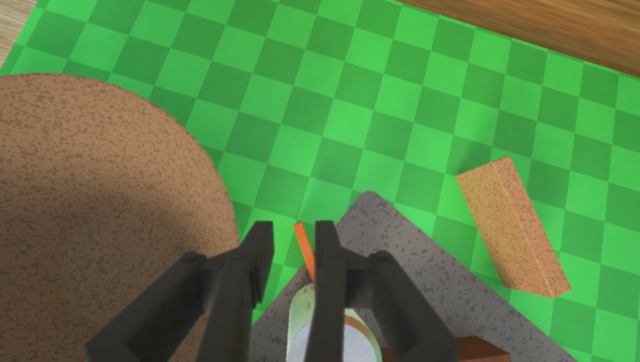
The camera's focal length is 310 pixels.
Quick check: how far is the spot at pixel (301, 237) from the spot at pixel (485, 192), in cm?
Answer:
about 17.9 cm
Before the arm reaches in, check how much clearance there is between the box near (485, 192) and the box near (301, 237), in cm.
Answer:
about 17.3 cm
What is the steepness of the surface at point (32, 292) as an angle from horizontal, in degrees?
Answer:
about 45 degrees
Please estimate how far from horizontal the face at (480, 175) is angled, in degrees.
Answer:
about 90 degrees
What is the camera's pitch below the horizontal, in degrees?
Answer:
about 79 degrees
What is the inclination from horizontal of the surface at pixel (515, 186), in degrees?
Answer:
about 0 degrees
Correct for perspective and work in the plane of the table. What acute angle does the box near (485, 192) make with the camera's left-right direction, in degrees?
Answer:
about 70 degrees
